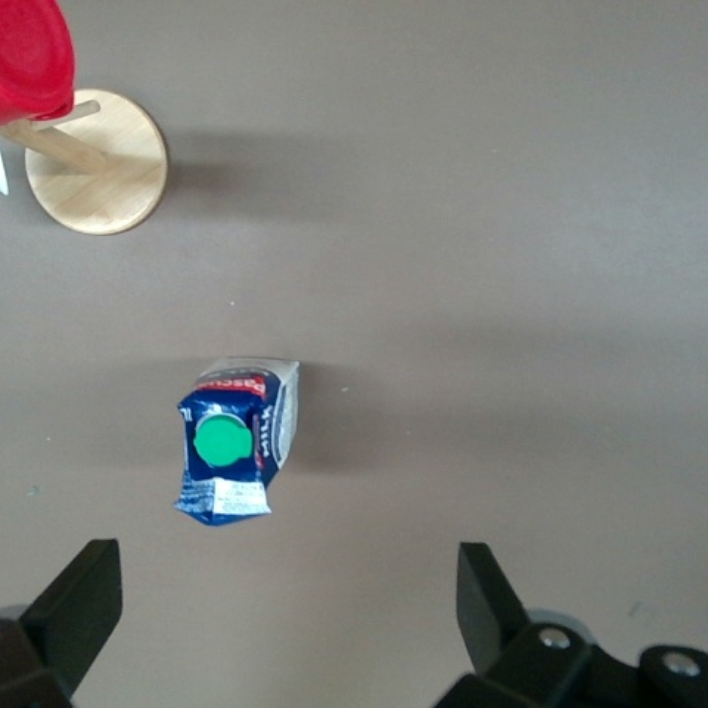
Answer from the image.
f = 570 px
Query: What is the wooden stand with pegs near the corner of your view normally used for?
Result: Hanging cups or mugs
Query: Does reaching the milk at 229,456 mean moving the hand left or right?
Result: To center on the milk at 229,456, the arm must translate left.
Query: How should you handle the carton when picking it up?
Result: Grip it gently by its sides and keep it upright so it doesn't get crushed or spill.
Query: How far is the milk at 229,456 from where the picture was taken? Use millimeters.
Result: From the viewpoint of this photo, the milk at 229,456 is 358 millimetres away.
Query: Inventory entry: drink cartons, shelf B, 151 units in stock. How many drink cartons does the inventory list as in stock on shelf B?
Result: The inventory lists 151 units in stock on shelf B.
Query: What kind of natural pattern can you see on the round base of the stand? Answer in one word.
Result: Grain
